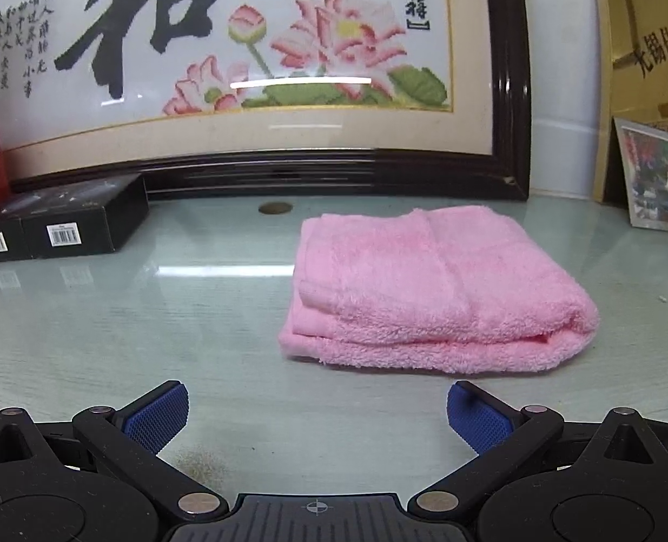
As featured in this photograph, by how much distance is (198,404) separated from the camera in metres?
0.18

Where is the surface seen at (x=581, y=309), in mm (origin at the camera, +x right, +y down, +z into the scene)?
(129, 19, 182)

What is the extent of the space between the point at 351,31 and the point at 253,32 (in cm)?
10.6

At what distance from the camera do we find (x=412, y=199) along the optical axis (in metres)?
0.43

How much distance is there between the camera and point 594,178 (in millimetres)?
471

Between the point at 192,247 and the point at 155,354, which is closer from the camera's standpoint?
the point at 155,354

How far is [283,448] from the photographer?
16.4cm

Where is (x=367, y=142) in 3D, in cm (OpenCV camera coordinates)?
(3.6, -13.7, 41.6)

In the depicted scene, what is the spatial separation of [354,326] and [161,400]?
0.340ft

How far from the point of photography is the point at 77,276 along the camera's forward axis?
292mm

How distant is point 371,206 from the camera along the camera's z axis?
1.334ft

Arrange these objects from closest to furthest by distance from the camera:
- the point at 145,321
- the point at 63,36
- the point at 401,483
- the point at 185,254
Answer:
the point at 401,483, the point at 145,321, the point at 185,254, the point at 63,36

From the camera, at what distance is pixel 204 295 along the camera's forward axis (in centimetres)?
26.9

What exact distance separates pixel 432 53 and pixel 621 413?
1.338 feet

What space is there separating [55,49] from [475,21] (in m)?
0.52

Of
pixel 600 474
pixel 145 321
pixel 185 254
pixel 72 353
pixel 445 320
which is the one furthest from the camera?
pixel 185 254

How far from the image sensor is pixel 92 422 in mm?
78

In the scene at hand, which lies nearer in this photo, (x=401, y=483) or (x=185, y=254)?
(x=401, y=483)

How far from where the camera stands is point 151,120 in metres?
0.41

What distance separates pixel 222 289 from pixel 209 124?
23.3 cm

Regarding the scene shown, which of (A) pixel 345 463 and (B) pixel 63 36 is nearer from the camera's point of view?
(A) pixel 345 463

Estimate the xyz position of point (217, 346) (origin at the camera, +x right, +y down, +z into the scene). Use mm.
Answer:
(-67, 43, 224)

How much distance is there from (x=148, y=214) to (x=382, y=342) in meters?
0.32
